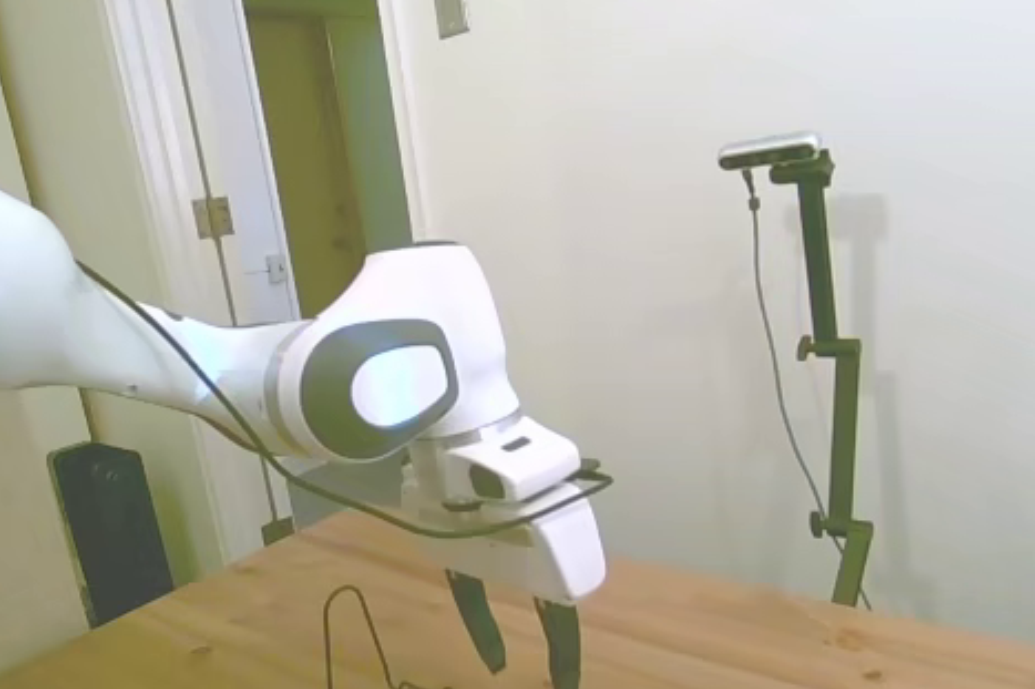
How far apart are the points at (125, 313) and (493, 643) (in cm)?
38.2
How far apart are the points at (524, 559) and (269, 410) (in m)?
0.20
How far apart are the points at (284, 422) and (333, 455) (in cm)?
3.8
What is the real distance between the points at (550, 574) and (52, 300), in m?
0.35
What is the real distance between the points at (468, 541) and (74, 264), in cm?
33.7
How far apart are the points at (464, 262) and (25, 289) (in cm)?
27.6
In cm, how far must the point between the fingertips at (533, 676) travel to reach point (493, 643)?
4.5
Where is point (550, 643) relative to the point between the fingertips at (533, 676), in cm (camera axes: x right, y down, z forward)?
1.0, -4.2, -5.7
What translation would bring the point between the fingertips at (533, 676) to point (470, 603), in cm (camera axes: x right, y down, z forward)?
-4.9, -5.5, 1.4
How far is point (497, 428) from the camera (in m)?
0.61
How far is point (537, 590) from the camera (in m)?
0.63
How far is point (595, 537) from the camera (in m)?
0.59
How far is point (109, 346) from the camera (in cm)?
54.4
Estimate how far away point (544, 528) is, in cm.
57.3
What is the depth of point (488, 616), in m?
0.72
